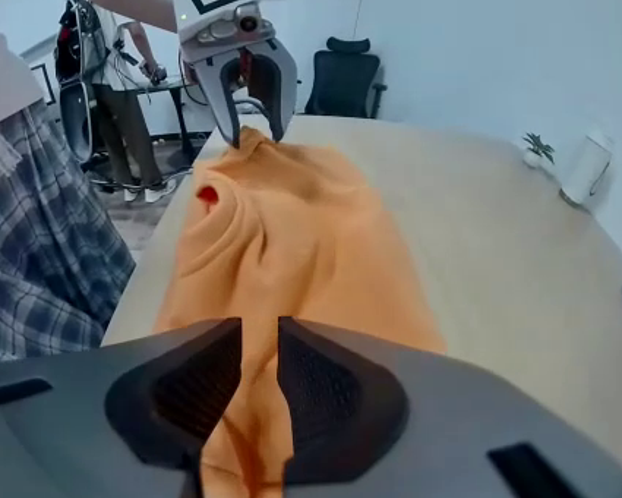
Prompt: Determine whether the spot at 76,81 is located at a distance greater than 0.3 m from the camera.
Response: Yes

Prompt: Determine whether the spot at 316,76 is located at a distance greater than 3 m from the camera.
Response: No

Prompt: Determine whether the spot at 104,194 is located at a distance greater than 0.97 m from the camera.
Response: Yes

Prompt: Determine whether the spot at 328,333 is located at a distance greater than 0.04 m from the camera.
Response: Yes

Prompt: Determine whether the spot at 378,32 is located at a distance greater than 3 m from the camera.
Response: No

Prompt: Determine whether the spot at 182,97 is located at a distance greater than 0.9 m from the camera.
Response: Yes

